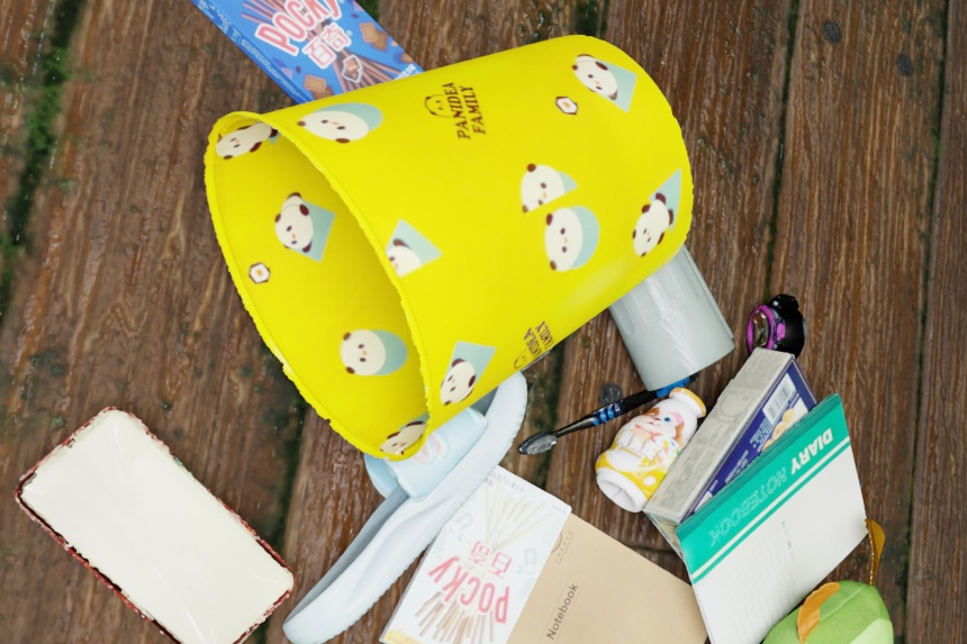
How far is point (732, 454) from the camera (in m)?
0.860
